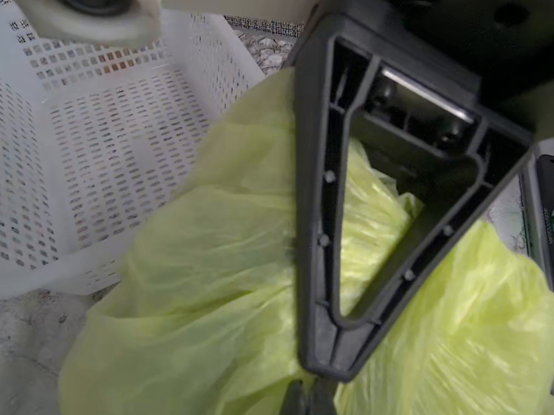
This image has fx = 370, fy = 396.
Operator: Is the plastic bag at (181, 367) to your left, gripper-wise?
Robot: Yes
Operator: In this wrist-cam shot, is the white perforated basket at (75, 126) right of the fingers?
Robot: No
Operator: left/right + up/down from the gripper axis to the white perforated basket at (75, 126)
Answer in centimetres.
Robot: Left: 26.7 cm; down: 4.7 cm
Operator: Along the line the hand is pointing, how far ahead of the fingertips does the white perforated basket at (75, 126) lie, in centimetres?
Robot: About 35.8 cm
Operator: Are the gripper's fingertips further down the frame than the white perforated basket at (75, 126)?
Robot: Yes
